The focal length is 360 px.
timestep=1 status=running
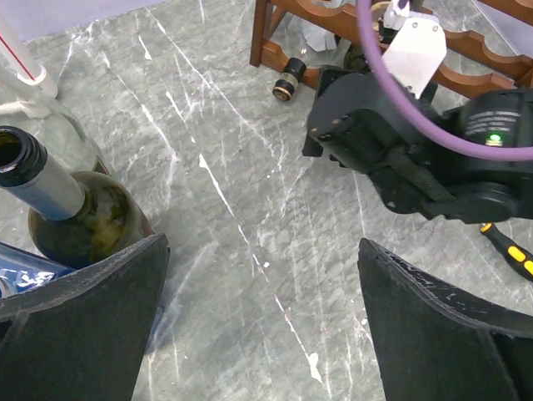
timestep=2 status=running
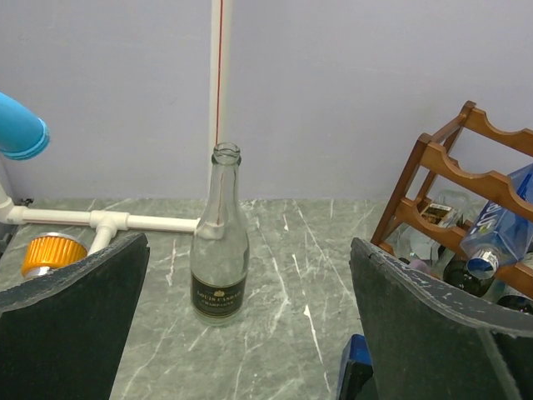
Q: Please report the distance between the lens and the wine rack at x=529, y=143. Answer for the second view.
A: 62.2 centimeters
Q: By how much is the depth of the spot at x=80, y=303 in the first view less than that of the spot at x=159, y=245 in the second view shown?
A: 57.6 centimeters
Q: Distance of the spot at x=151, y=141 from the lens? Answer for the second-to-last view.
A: 49.9 centimeters
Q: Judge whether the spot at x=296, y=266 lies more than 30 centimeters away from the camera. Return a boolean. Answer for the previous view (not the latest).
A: true
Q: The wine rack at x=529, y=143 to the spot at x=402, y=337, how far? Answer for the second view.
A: 68.7 centimeters
